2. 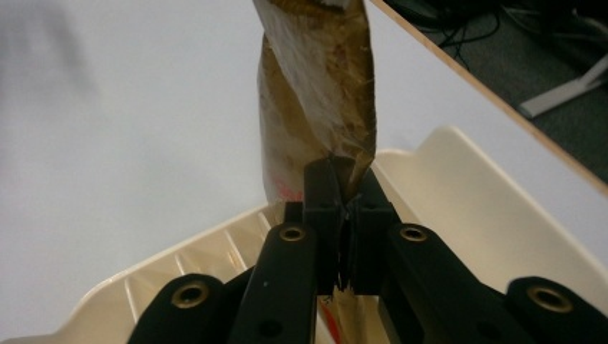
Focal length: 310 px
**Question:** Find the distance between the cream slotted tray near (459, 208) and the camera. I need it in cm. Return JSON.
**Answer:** {"value_cm": 19.4}

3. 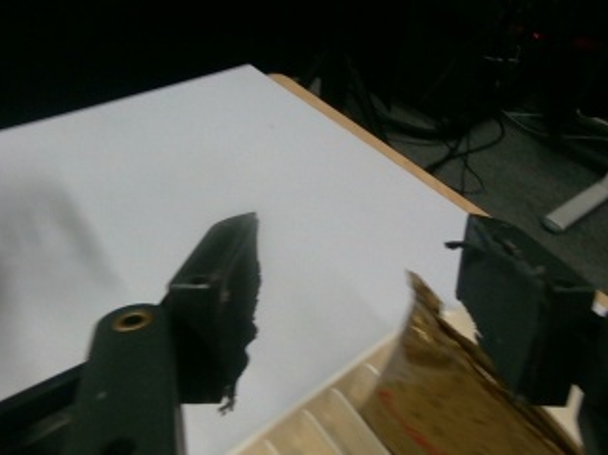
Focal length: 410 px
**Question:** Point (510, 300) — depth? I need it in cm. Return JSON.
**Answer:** {"value_cm": 7.6}

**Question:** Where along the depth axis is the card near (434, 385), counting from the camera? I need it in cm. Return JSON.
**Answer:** {"value_cm": 17.3}

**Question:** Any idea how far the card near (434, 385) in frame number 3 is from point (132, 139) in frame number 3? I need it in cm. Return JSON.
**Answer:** {"value_cm": 50.3}

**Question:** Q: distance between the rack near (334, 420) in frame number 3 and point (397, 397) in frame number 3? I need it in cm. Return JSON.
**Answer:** {"value_cm": 7.3}

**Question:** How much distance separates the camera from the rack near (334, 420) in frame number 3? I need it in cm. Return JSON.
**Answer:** {"value_cm": 25.3}

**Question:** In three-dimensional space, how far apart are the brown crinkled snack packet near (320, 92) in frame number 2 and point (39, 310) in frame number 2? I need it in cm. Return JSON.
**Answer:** {"value_cm": 23.6}

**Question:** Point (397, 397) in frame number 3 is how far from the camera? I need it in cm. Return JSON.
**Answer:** {"value_cm": 19.6}

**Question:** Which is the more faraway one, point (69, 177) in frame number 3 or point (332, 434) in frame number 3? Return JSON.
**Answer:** {"value": "point (69, 177) in frame number 3"}

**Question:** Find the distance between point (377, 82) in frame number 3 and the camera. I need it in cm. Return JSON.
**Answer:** {"value_cm": 173.4}

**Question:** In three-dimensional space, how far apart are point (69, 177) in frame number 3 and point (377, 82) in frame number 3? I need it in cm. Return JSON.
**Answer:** {"value_cm": 148.4}

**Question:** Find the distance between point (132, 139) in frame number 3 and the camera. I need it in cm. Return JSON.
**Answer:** {"value_cm": 54.8}

